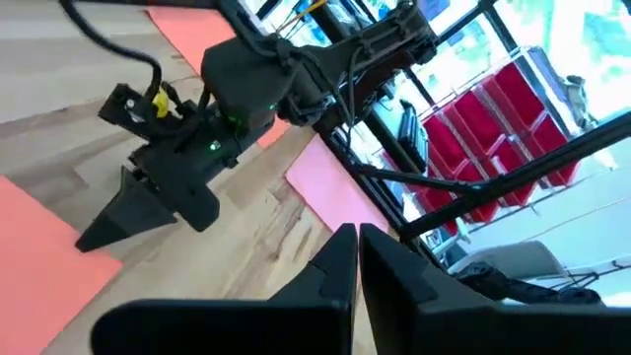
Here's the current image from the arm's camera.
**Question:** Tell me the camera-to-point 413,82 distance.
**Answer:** 308.8 cm

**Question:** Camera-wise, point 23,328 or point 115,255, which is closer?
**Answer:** point 23,328

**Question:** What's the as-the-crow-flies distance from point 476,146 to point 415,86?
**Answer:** 85.5 cm

